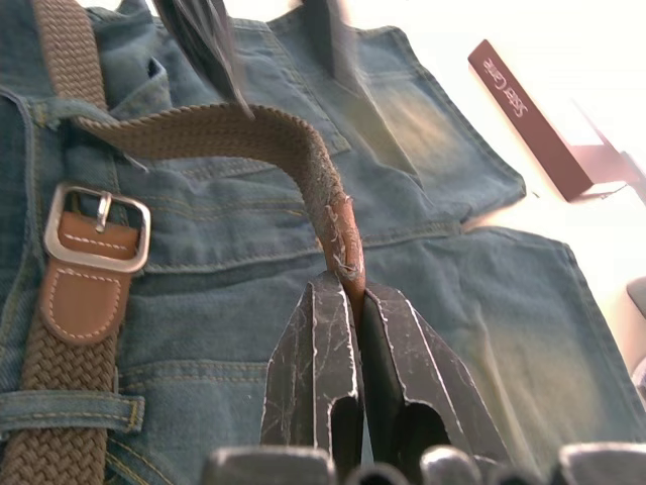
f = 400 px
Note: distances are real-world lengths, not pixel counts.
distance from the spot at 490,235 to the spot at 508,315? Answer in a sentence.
The Euclidean distance from the spot at 490,235 to the spot at 508,315 measures 0.081m.

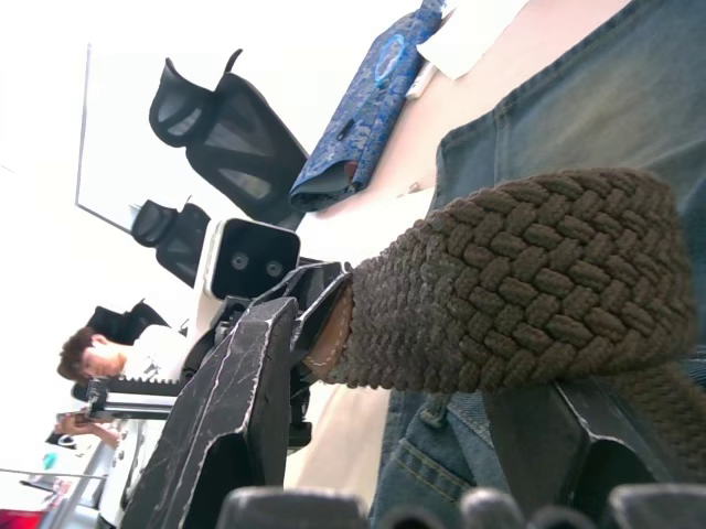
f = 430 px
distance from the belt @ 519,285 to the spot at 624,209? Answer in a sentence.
The Euclidean distance from the belt @ 519,285 to the spot at 624,209 measures 0.021m.

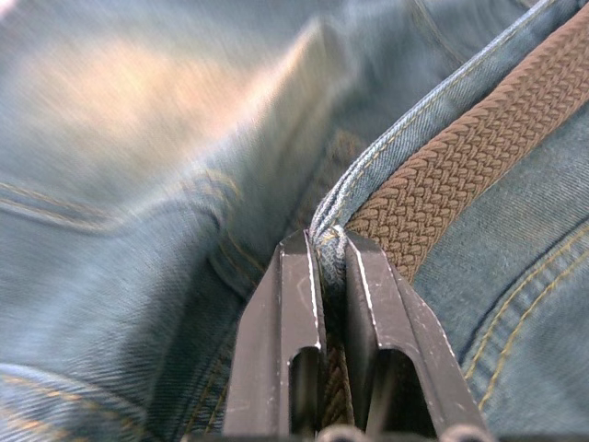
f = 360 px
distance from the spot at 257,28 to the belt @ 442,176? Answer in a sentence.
The Euclidean distance from the spot at 257,28 to the belt @ 442,176 measures 0.138m.

